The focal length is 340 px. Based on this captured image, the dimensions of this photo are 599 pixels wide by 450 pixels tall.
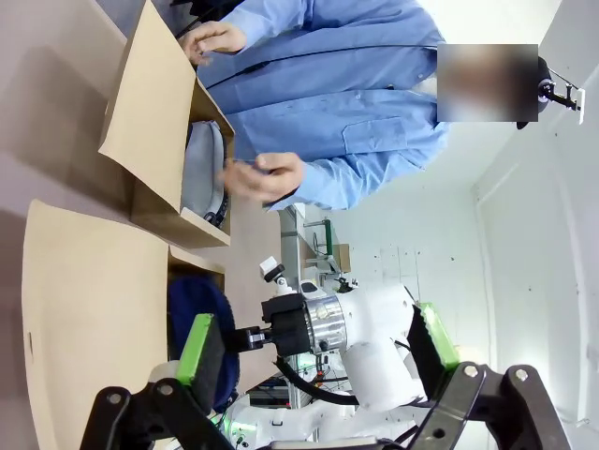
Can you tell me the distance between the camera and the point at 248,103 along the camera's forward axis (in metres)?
0.731

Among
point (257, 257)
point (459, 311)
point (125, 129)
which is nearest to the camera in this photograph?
point (125, 129)

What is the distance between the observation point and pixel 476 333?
3.214 metres

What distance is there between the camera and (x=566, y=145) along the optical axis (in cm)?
198.5

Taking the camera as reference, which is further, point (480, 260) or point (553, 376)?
point (480, 260)

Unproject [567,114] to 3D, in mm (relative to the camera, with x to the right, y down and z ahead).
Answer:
(2065, -885, 1918)

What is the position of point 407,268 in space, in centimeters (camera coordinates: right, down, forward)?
(121.5, 43.3, 367.0)

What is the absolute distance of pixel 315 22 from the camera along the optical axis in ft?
2.168

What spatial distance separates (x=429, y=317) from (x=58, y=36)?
467mm

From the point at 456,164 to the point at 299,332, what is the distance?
3.609 meters

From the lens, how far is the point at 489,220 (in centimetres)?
339.6

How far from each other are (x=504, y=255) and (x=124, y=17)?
3.756 meters

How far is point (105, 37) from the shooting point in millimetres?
377

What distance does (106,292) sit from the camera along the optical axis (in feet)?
0.925

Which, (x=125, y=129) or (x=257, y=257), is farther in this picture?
(x=257, y=257)

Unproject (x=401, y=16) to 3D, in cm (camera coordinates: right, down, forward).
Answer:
(22.4, -47.1, 62.4)

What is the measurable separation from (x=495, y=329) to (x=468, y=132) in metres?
2.092

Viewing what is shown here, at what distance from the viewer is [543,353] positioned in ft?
7.275

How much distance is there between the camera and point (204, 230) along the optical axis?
50.2cm

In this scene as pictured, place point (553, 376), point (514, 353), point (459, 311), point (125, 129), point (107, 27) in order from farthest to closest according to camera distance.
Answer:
1. point (459, 311)
2. point (514, 353)
3. point (553, 376)
4. point (107, 27)
5. point (125, 129)

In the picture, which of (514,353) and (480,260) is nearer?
(514,353)

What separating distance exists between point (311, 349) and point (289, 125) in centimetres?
47.3

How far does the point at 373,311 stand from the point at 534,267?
9.288 ft
